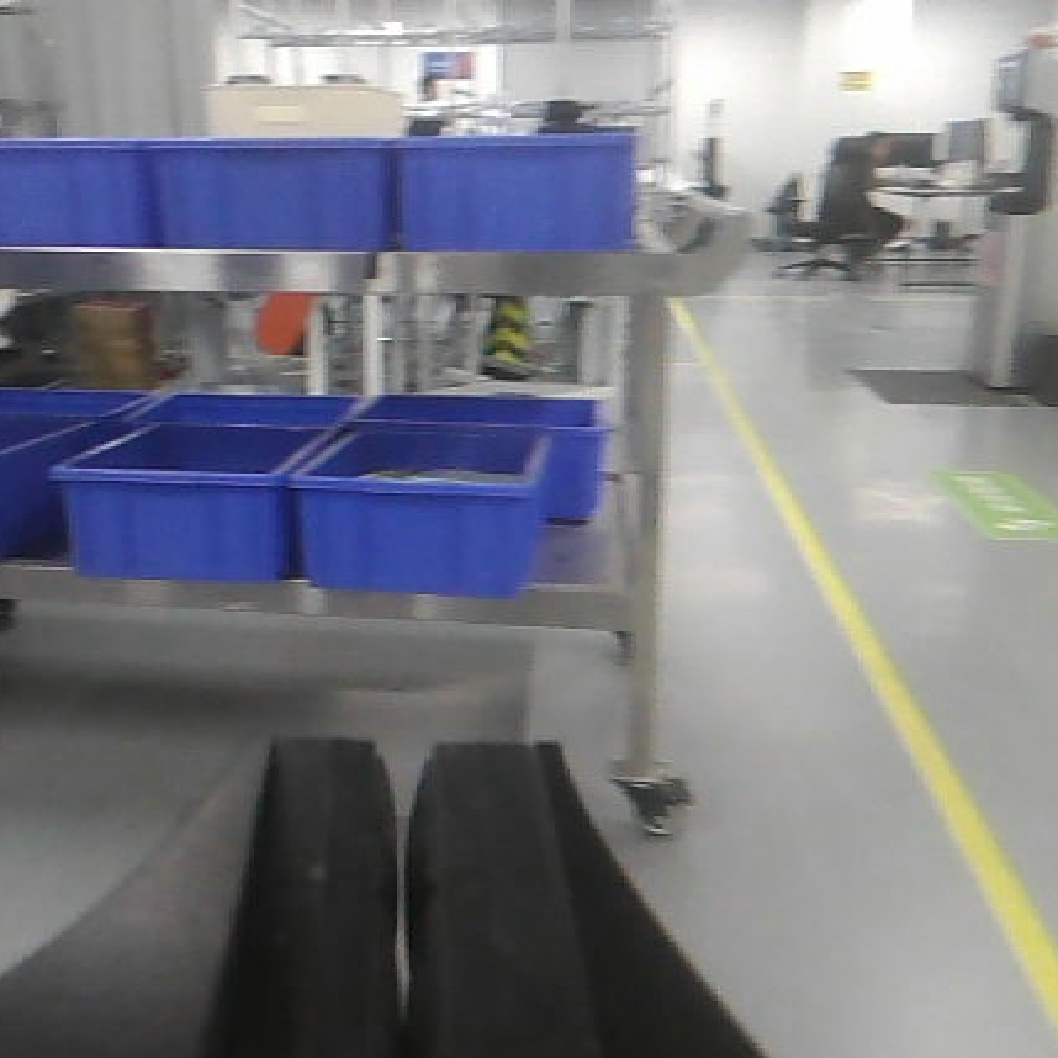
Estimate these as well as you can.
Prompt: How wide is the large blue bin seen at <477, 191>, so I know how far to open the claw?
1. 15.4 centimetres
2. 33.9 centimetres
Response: 1

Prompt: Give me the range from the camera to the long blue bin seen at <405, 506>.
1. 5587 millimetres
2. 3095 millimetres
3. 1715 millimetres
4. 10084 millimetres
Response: 3

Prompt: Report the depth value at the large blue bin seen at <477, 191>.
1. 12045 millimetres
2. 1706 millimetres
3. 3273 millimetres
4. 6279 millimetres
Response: 2

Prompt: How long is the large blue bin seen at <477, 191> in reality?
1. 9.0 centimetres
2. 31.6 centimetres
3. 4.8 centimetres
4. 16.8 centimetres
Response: 2

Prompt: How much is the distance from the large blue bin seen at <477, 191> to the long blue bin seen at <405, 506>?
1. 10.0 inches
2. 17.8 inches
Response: 2

